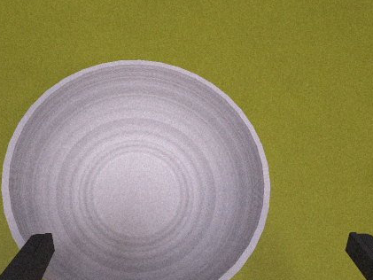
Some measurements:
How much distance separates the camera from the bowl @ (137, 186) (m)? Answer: About 0.195 m.
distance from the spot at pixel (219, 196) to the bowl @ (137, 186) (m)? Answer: About 0.049 m.
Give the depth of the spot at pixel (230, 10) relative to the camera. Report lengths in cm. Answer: About 28.5 cm.
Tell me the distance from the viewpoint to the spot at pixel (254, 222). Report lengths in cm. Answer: About 15.7 cm.
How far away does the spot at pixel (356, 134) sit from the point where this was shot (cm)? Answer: About 25.1 cm.
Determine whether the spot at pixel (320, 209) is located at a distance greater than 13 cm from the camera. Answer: Yes.
